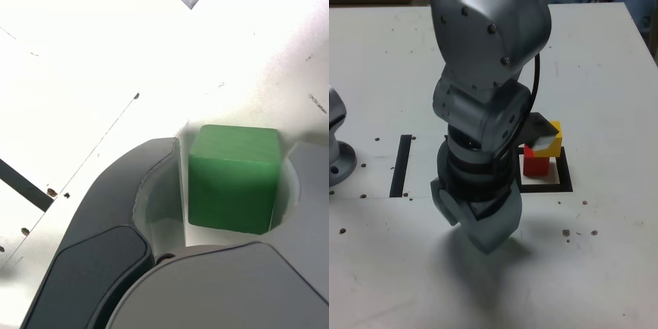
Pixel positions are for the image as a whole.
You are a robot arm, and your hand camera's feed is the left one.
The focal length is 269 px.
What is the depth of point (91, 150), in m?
0.179
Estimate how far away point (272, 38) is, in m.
0.122
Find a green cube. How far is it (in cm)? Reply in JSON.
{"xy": [235, 179], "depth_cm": 11.2}
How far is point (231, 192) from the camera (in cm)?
11.6
